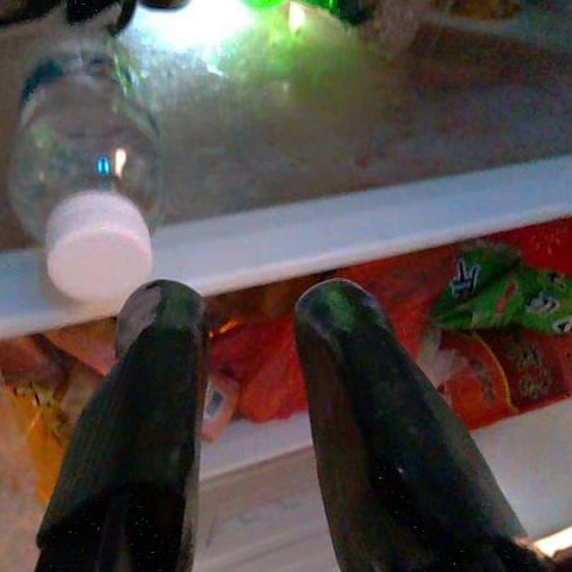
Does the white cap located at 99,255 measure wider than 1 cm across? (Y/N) Y
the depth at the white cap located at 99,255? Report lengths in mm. approximately 160 mm
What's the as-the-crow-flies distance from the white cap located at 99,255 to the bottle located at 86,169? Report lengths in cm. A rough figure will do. approximately 4 cm
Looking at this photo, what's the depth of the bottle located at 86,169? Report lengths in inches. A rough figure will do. approximately 7 in
